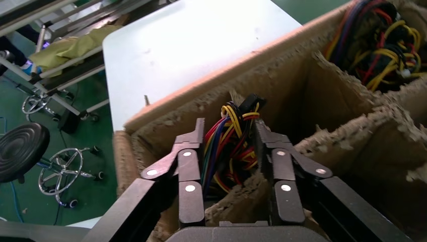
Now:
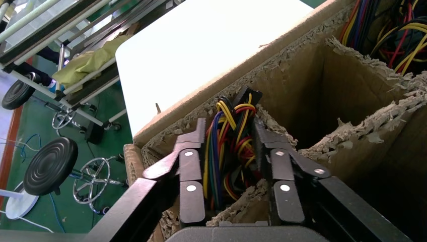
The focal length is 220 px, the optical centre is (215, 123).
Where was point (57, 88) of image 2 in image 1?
[32, 70]
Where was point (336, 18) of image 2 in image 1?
[321, 36]
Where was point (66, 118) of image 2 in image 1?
[39, 103]
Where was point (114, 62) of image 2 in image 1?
[100, 51]
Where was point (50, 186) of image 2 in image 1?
[13, 174]
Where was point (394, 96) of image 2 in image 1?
[364, 109]
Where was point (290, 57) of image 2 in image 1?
[279, 66]
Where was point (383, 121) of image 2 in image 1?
[354, 130]
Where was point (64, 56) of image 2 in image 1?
[44, 37]
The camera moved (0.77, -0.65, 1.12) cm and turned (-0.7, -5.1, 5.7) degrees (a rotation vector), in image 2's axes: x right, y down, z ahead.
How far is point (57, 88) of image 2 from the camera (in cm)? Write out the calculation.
Match in image 1: (32, 70)
Lens distortion: small
Without the rotation = (32, 70) rotated by (0.7, 5.1, -5.7) degrees = (58, 87)
Parallax in x = 58 - 57 = 1 px, too small to triangulate
Depth ≈ 142.0 cm
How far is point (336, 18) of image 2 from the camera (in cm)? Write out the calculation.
Match in image 1: (321, 36)
Lens distortion: small
Without the rotation = (321, 36) rotated by (0.7, 5.1, -5.7) degrees = (337, 17)
Parallax in x = 337 - 336 = 1 px, too small to triangulate
Depth ≈ 17.9 cm
